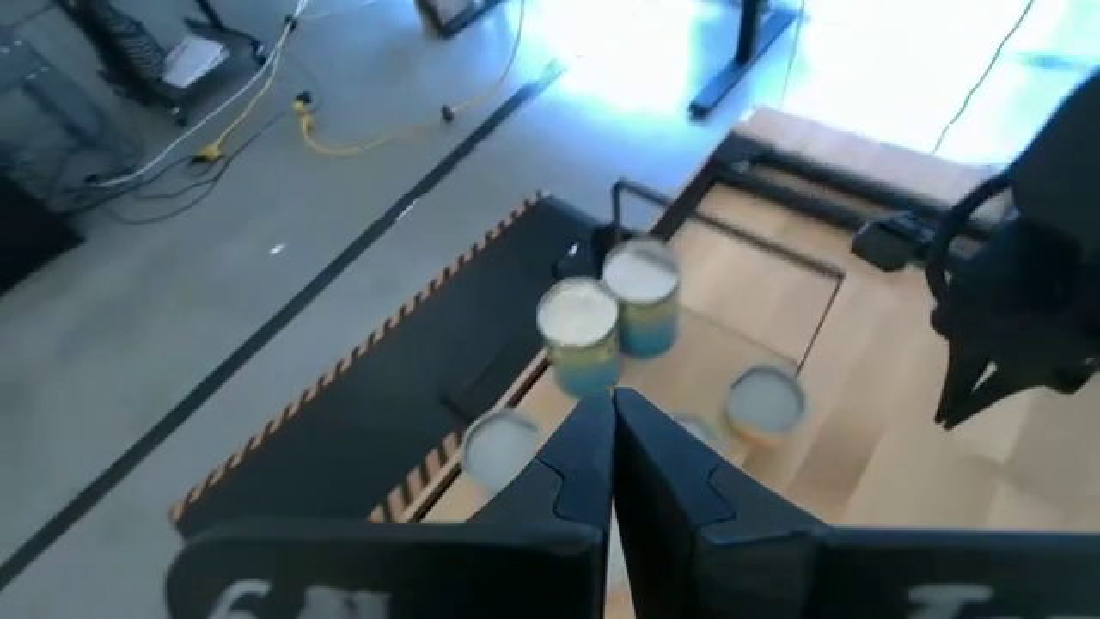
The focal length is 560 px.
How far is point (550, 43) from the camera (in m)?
2.610
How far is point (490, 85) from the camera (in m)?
2.481
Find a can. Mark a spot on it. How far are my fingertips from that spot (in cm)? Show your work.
Where the fingertips would meet: pixel (606, 412), depth ≈ 11.0 cm
Can: pixel (578, 306), depth ≈ 47.2 cm
Ahead = object depth − fingertip depth = 47.2 − 11.0 = 36.2 cm
Right of the fingertips ≈ 1.0 cm
Down from the fingertips ≈ -2.6 cm
Total distance = √(ahead² + right² + down²) = √(36.2² + 1.0² + (-2.6)²) = 36.3 cm
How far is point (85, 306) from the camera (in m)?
2.049
